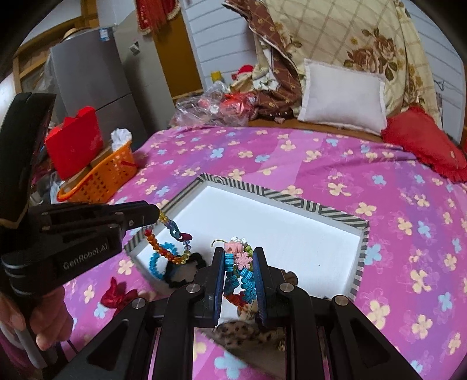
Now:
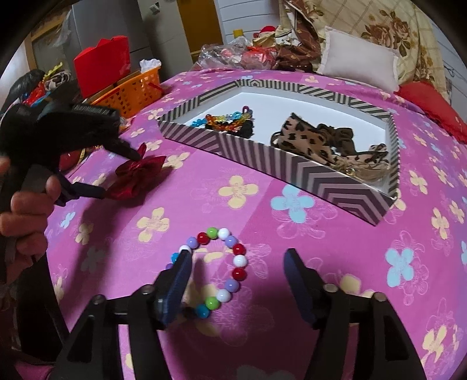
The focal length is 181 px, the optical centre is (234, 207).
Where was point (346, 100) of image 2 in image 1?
[317, 208]
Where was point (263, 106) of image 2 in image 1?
[224, 221]
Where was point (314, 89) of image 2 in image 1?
[280, 194]
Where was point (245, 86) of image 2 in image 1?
[210, 181]
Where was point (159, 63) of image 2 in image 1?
[129, 135]
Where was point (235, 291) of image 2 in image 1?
out of view
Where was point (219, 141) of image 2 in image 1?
hidden
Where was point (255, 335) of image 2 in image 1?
out of view
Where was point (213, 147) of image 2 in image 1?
hidden
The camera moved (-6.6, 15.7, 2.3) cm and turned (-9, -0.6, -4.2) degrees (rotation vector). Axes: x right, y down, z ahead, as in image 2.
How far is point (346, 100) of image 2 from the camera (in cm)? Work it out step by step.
Match in image 1: (317, 208)
Lens distortion: too large to triangulate
Estimated depth ≈ 22.6 cm
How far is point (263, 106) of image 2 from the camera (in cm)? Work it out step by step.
Match in image 1: (224, 221)
Lens distortion: too large to triangulate
Estimated depth ≈ 28.8 cm
